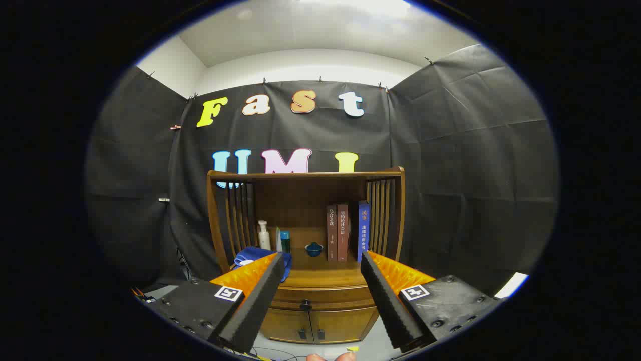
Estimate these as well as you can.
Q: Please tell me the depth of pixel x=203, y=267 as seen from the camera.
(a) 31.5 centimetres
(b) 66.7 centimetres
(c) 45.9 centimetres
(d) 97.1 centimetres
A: (d) 97.1 centimetres
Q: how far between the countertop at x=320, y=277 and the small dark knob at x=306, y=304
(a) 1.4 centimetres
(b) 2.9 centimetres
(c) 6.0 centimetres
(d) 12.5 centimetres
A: (d) 12.5 centimetres
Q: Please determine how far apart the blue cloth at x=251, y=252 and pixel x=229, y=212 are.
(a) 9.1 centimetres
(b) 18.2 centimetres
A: (b) 18.2 centimetres
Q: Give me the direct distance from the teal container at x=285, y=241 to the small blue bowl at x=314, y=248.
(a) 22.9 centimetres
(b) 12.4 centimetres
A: (b) 12.4 centimetres
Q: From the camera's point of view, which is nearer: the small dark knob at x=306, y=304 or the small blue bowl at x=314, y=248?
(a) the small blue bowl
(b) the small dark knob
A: (b) the small dark knob
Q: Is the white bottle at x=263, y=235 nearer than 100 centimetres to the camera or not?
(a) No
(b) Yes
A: (b) Yes
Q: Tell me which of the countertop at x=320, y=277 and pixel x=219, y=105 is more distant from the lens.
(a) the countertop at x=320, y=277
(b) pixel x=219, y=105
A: (b) pixel x=219, y=105
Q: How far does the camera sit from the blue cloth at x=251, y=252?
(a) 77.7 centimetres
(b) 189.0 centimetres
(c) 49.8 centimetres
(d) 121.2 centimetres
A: (c) 49.8 centimetres
